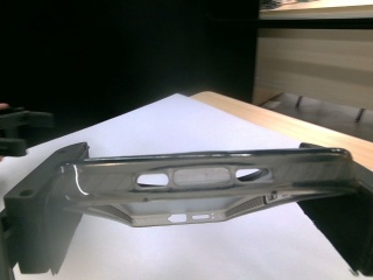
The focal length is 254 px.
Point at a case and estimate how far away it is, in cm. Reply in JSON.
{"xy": [201, 177], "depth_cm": 6.9}
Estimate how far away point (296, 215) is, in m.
0.296
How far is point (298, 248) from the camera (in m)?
0.260
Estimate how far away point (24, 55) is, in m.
1.057
